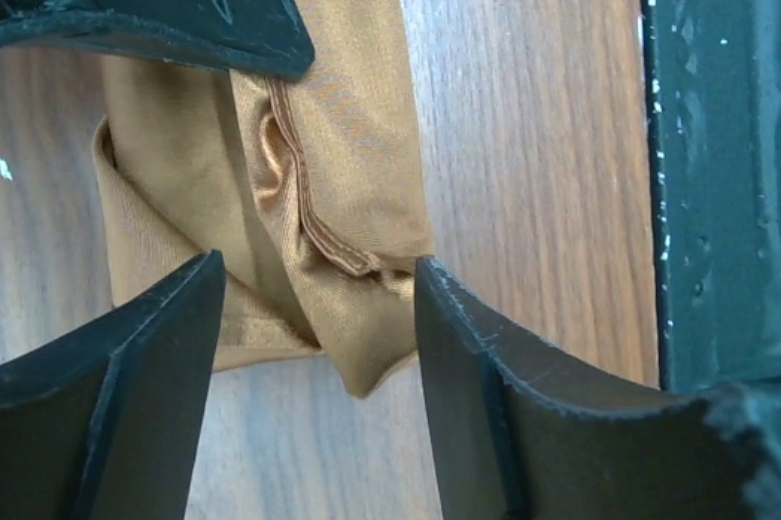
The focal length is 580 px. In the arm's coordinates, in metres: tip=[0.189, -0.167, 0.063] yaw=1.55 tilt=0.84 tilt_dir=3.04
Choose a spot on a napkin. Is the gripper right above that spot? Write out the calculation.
Napkin: pixel (340, 155)
Going straight down, the gripper lands at: (312, 254)
Error right in the picture ≈ 0.008 m
Error up in the picture ≈ 0.030 m
Picture right, in the arm's axes = (cos(yaw), sin(yaw)) = (cos(1.55), sin(1.55)) = (0.021, 1.000)
Picture up, in the arm's axes = (-sin(yaw), cos(yaw)) = (-1.000, 0.021)
Move = error right × picture right + error up × picture up = 0.008 × (0.021, 1.000) + 0.030 × (-1.000, 0.021) = (-0.030, 0.009) m
Goal = tip + move = (0.189, -0.167) + (-0.030, 0.009) = (0.159, -0.158) m
Distance to move = √((-0.030)² + 0.009²) = 0.031 m
Lined up (within 0.02 m)? 0.031 ≥ 0.02, so no
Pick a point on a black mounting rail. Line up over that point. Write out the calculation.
Black mounting rail: pixel (728, 109)
Going straight down, the gripper lands at: (312, 254)
Error right in the picture ≈ 0.160 m
Error up in the picture ≈ 0.050 m
Picture right, in the arm's axes = (cos(yaw), sin(yaw)) = (cos(1.55), sin(1.55)) = (0.021, 1.000)
Picture up, in the arm's axes = (-sin(yaw), cos(yaw)) = (-1.000, 0.021)
Move = error right × picture right + error up × picture up = 0.160 × (0.021, 1.000) + 0.050 × (-1.000, 0.021) = (-0.047, 0.161) m
Goal = tip + move = (0.189, -0.167) + (-0.047, 0.161) = (0.142, -0.006) m
Distance to move = √((-0.047)² + 0.161²) = 0.168 m
Already lined up (within 0.02 m)? 0.168 ≥ 0.02, so no
